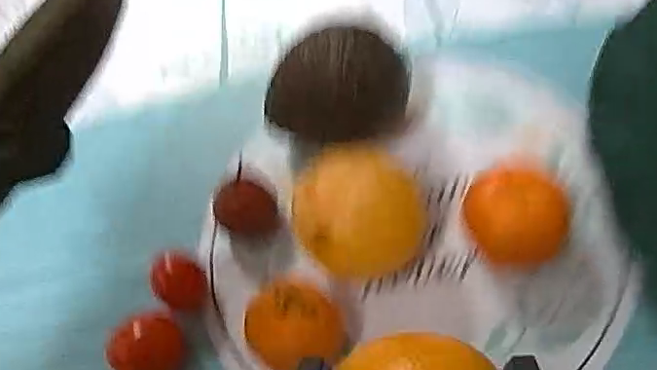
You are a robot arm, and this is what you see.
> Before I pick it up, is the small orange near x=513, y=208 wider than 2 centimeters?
Yep.
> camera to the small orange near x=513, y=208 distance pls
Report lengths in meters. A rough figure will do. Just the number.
0.23
